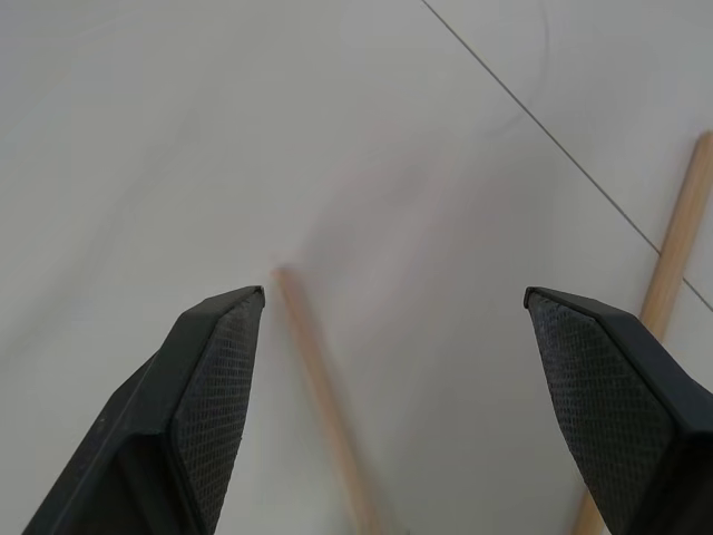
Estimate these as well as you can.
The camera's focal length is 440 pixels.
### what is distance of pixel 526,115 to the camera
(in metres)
Approximately 0.172 metres.

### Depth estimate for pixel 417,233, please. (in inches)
6.1 inches.

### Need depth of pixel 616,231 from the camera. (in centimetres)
Maybe 16.6 centimetres.

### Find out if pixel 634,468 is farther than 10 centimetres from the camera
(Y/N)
N

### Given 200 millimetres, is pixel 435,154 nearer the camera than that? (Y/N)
Y

